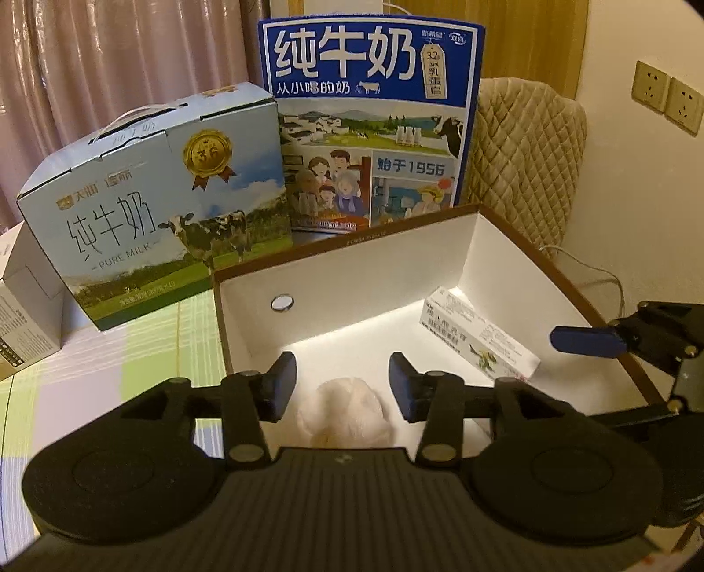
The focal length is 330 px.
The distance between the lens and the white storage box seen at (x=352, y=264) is 10.7 inches.
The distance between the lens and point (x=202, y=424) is 10.1 inches.
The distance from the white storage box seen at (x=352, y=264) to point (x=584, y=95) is 27.9 inches.
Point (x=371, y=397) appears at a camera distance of 9.1 inches.
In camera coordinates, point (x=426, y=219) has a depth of 10.7 inches.
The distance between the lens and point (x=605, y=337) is 5.7 inches.
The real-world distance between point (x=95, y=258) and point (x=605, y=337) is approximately 16.8 inches.
